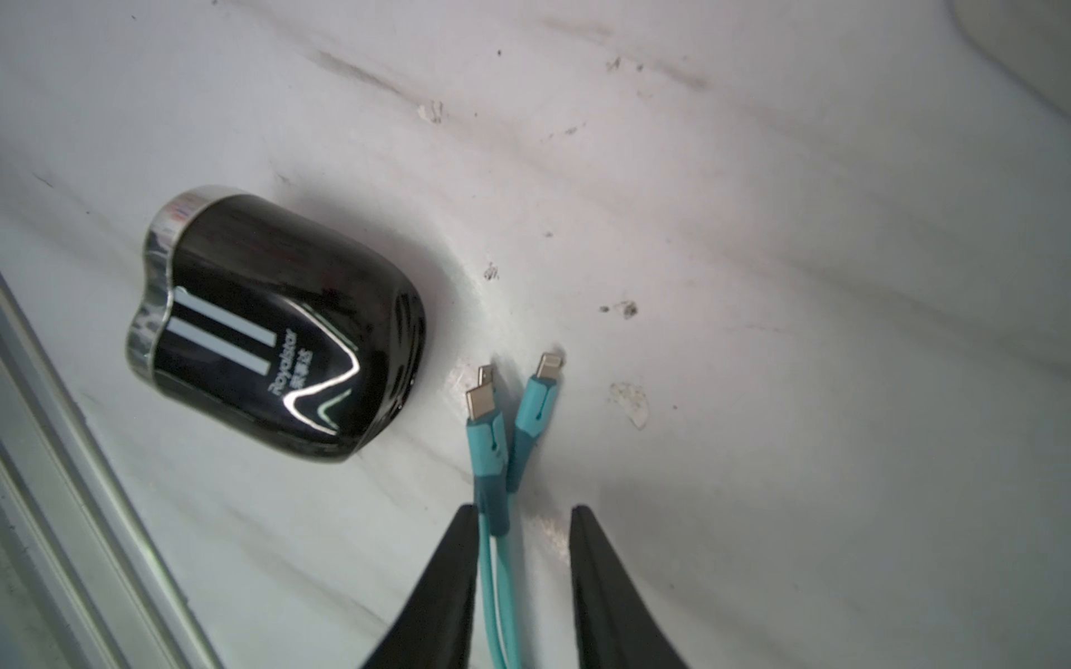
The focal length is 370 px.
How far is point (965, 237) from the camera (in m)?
0.08
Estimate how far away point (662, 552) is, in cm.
10.4
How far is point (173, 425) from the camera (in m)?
0.13
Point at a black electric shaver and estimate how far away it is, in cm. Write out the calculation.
Position in the image: (276, 328)
Edge pixels: (226, 422), (318, 225)
Apparent span = √((318 − 226)² + (422 − 225)²) = 217 px
Physical span ≈ 5.0 cm
Depth = focal length × physical span ÷ apparent span = 370 × 5.0 ÷ 217 = 8.5 cm
